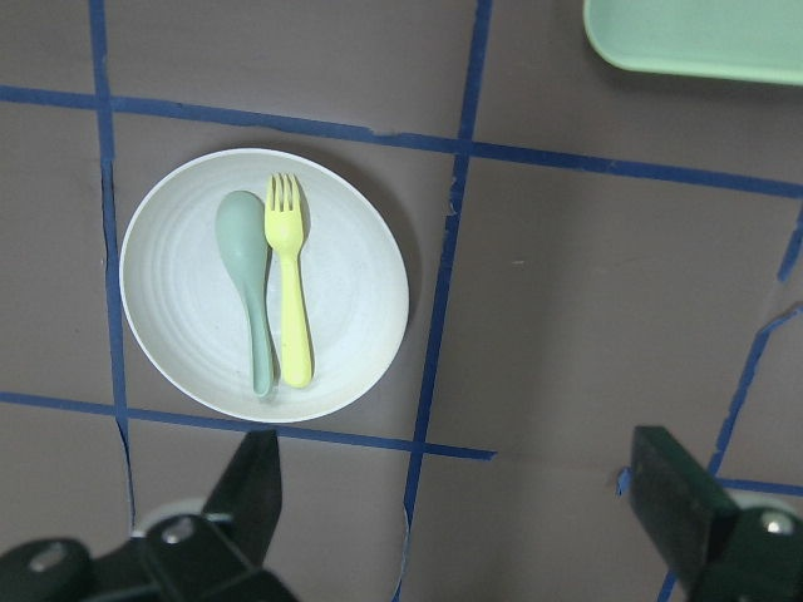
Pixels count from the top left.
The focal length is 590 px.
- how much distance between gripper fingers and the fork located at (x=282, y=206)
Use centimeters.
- 27.5 centimeters
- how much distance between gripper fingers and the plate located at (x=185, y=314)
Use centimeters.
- 32.4 centimeters
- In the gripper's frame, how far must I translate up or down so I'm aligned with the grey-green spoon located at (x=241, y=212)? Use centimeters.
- up by 4.6 centimeters
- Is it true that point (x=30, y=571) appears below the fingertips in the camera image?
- yes
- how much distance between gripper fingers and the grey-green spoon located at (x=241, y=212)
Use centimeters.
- 28.6 centimeters
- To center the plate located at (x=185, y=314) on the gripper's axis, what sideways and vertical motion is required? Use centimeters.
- left by 18.3 centimeters / down by 2.8 centimeters
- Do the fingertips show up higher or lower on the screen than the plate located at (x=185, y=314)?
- lower
